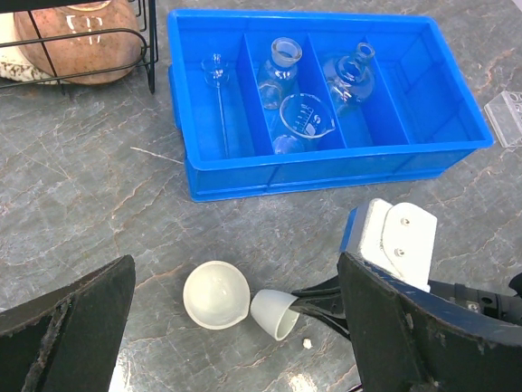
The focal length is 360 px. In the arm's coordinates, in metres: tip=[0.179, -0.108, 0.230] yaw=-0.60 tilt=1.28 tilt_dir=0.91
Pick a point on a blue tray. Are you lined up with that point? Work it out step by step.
Blue tray: pixel (325, 167)
Where the gripper would land if lowered vertically: (201, 319)
Error right in the picture ≈ 0.121 m
Error up in the picture ≈ 0.149 m
Picture right, in the arm's axes = (cos(yaw), sin(yaw)) = (cos(-0.60), sin(-0.60)) = (0.825, -0.565)
Picture up, in the arm's axes = (-sin(yaw), cos(yaw)) = (0.565, 0.825)
Move = error right × picture right + error up × picture up = 0.121 × (0.825, -0.565) + 0.149 × (0.565, 0.825) = (0.184, 0.055) m
Target = tip + move = (0.179, -0.108) + (0.184, 0.055) = (0.363, -0.053) m
Distance to move = √(0.184² + 0.055²) = 0.192 m
Lined up (within 0.02 m)? 0.192 ≥ 0.02, so no
